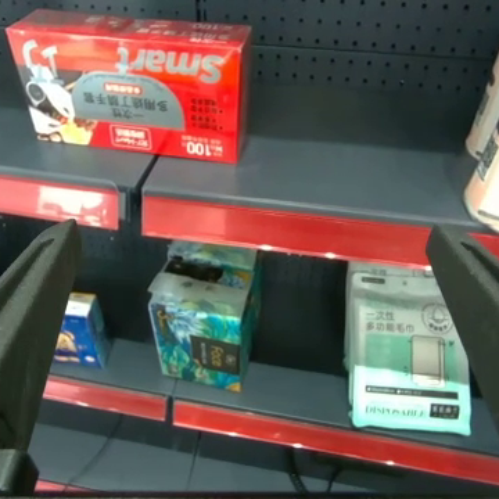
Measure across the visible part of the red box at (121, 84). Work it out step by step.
Actual size ~ 22.9 cm
Endpoints: (21, 76), (245, 95)
Size in the image = sqrt((245 - 21)**2 + (95 - 76)**2) = 225 px
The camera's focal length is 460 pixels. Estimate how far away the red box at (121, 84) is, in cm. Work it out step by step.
Depth = focal length * actual size / size in the image = 460 * 22.9 / 225 = 46.8 cm
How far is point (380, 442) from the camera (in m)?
0.68
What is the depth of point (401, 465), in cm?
68.7
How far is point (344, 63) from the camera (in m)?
0.60
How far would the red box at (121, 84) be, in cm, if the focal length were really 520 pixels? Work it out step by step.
Depth = focal length * actual size / size in the image = 520 * 22.9 / 225 = 52.9 cm
